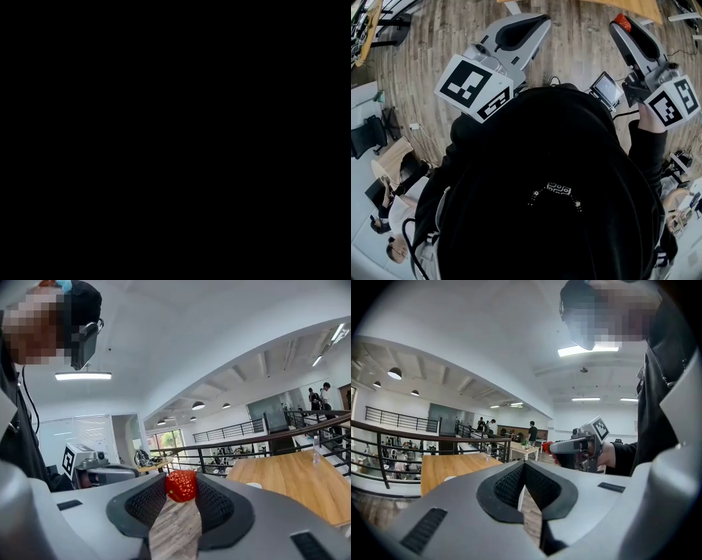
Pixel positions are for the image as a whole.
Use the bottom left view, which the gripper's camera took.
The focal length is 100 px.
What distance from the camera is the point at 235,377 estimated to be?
4269 millimetres

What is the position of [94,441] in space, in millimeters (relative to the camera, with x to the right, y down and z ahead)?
(-2104, 522, 2172)

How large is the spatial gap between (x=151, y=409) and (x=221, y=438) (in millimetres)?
5212

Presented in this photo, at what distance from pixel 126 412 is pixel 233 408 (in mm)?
5560

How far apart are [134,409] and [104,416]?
91.9cm

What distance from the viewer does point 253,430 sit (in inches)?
181.95

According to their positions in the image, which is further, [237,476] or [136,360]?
[136,360]

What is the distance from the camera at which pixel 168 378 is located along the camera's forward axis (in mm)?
2156

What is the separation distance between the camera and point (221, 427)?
606.7 centimetres

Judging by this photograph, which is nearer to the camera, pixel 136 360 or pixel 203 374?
pixel 203 374

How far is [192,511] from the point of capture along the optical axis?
111.5 cm

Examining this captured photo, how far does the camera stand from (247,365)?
3.416m

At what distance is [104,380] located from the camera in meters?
2.582

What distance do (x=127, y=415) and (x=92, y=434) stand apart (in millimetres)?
1145

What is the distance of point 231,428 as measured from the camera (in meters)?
5.629

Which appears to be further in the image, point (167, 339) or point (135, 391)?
point (135, 391)

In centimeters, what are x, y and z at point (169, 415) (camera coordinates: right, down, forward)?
(-33.4, -27.3, 631.5)
